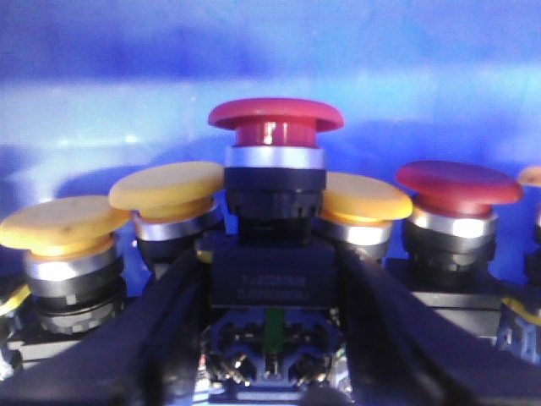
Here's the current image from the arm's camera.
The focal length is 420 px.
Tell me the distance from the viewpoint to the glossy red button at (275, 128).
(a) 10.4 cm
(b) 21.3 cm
a
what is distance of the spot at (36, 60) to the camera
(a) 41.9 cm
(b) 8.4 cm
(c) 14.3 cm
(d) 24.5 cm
c
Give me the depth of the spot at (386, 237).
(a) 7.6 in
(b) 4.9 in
b
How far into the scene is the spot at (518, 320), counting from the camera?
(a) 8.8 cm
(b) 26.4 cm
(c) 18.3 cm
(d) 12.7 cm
d
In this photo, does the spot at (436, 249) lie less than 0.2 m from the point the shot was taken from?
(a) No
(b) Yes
b
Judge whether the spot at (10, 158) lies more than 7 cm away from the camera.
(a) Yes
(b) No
a
